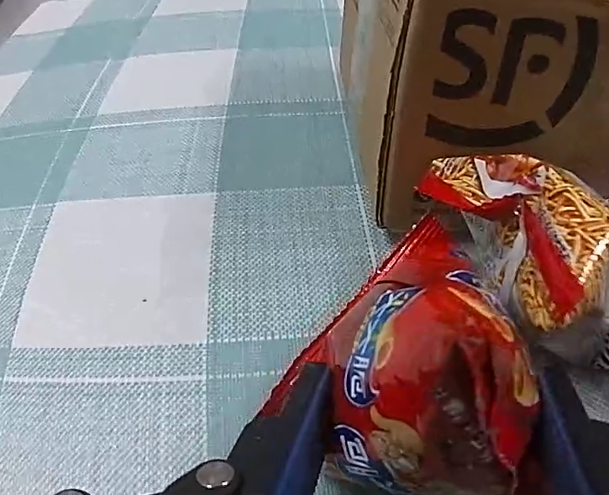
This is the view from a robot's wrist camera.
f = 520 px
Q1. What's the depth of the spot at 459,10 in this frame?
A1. 18.9 cm or so.

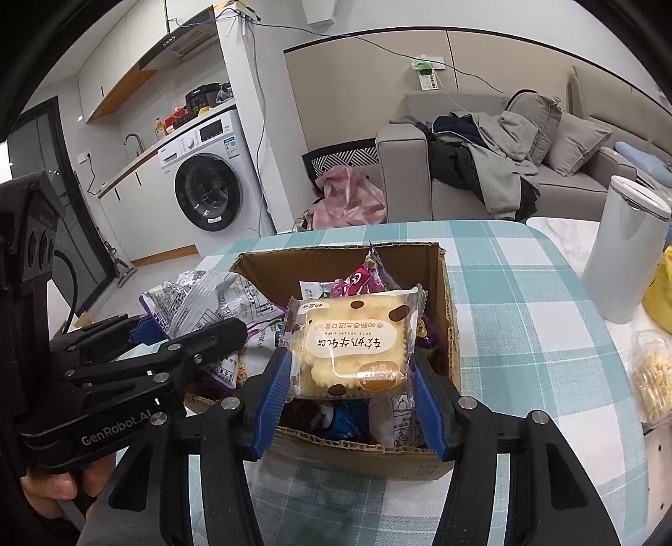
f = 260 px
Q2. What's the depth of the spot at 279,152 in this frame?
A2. 132.3 cm or so.

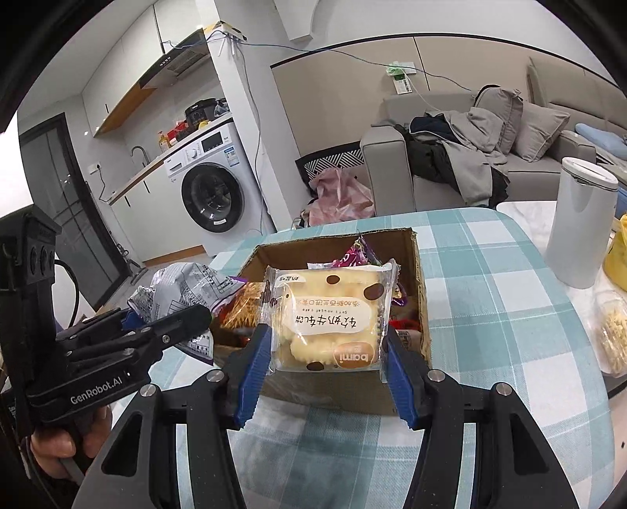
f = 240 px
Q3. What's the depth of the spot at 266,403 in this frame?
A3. 25.0 cm or so.

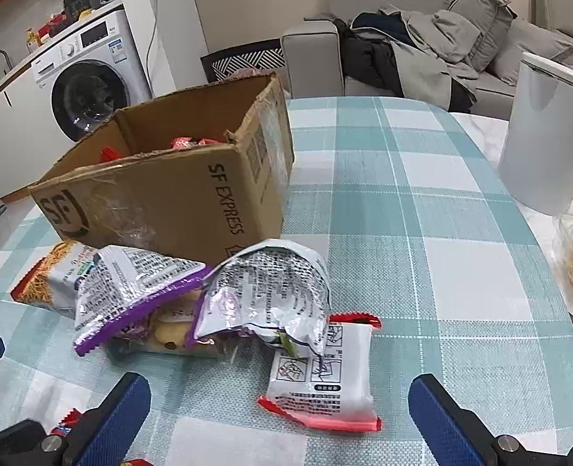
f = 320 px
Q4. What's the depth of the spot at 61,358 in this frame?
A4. 20.3 cm or so.

